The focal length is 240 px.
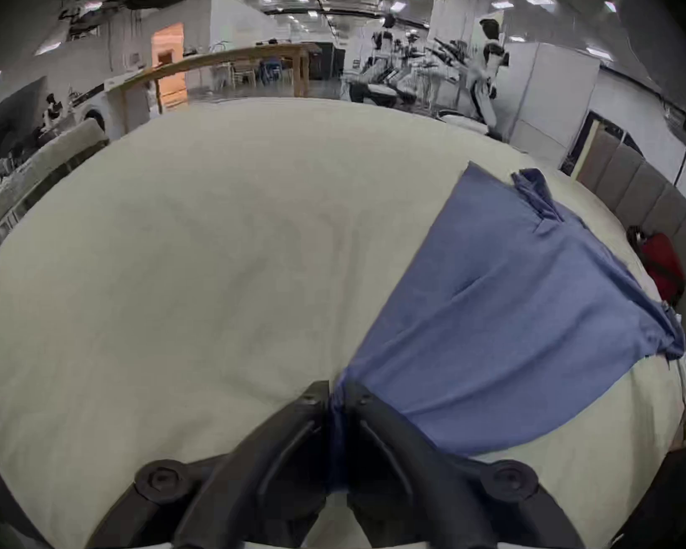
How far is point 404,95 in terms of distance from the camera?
11.430 feet

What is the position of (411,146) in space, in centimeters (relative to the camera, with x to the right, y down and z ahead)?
(13.5, -24.8, 40.9)

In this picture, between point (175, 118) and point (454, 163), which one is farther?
point (175, 118)

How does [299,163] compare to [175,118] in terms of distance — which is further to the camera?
[175,118]

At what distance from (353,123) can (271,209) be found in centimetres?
40.8

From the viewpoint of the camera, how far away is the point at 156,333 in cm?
12.0

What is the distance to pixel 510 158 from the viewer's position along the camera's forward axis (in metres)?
0.58

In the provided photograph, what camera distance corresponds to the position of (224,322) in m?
0.13

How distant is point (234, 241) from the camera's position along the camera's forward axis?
18.1cm

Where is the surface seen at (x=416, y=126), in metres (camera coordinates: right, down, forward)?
(0.210, -0.418, 0.571)

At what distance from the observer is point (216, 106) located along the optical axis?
25.74 inches

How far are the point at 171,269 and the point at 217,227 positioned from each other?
0.06 m

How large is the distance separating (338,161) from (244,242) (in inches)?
7.78

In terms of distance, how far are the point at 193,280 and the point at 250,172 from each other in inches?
6.95

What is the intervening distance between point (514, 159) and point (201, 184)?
84.9cm

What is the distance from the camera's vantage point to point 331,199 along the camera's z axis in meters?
0.24

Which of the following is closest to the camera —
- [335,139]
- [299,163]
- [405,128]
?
[299,163]

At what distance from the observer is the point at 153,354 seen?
0.363 feet

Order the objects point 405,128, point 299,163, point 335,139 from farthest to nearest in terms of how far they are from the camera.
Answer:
point 405,128
point 335,139
point 299,163

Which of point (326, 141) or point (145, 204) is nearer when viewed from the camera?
point (145, 204)

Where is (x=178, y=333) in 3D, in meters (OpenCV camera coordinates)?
(-0.103, 0.037, 0.122)

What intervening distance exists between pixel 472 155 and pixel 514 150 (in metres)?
0.52

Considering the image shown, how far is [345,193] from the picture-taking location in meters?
0.25
